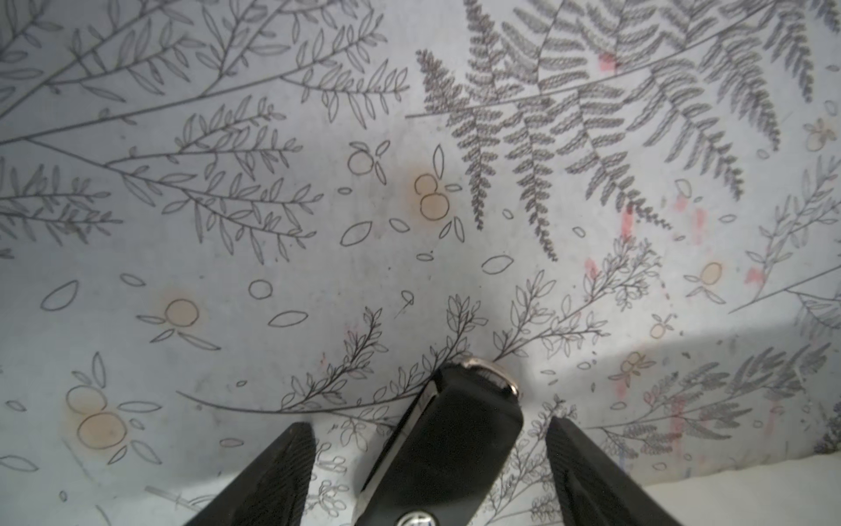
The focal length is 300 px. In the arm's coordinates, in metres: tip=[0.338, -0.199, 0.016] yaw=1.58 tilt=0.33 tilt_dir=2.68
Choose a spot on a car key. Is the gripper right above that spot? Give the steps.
Car key: at (459, 410)
Where the gripper would land: (425, 432)
Gap right in the picture: about 0.009 m
Gap up in the picture: about 0.011 m
Picture right, in the arm's axes = (cos(yaw), sin(yaw)) = (cos(1.58), sin(1.58)) = (-0.009, 1.000)
Picture up, in the arm's axes = (-sin(yaw), cos(yaw)) = (-1.000, -0.009)
Move = gap right * picture right + gap up * picture up = 0.009 * (-0.009, 1.000) + 0.011 * (-1.000, -0.009) = (-0.011, 0.009) m
Target = tip + move = (0.338, -0.199) + (-0.011, 0.009) = (0.327, -0.190) m
Distance to move = sqrt((-0.011)^2 + 0.009^2) = 0.014 m
Lined up (within 0.02 m)? 0.014 < 0.02, so yes
